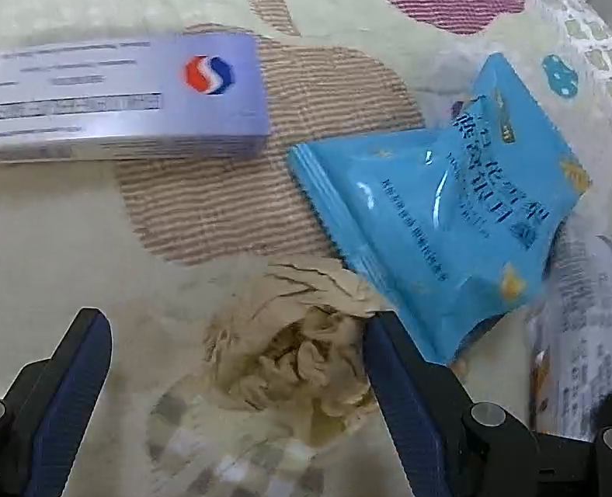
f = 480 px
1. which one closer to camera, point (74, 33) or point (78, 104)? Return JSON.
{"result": "point (78, 104)"}
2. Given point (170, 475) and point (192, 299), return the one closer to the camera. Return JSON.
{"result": "point (170, 475)"}
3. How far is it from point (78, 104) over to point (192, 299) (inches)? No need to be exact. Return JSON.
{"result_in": 3}
